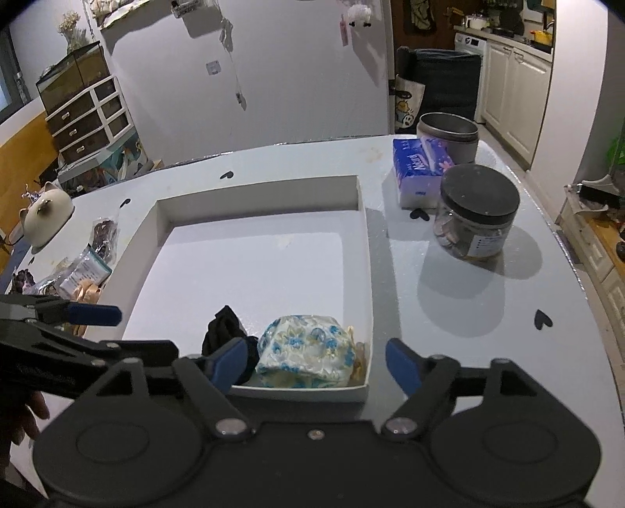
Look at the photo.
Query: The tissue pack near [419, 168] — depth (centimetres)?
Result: Maybe 35.0 centimetres.
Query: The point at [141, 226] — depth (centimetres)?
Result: Maybe 37.6 centimetres.
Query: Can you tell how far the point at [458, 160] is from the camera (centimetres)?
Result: 42.9 centimetres from the camera.
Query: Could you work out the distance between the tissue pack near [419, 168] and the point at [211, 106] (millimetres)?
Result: Looks like 1070 millimetres.
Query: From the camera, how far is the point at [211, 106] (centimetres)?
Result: Roughly 103.7 centimetres from the viewpoint.
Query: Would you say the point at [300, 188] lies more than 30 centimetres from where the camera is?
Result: Yes.
